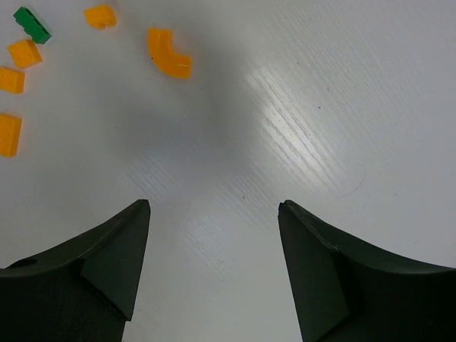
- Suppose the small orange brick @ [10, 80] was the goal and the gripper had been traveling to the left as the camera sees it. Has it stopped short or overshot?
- stopped short
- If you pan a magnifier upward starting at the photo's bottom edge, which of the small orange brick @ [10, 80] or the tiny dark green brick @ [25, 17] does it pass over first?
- the small orange brick
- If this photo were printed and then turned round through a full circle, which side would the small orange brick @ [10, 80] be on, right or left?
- left
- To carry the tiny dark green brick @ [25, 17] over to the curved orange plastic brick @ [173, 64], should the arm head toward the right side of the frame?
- yes
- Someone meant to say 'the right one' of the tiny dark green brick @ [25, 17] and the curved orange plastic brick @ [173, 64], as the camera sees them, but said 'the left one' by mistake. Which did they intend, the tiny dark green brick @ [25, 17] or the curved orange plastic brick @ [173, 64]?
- the curved orange plastic brick
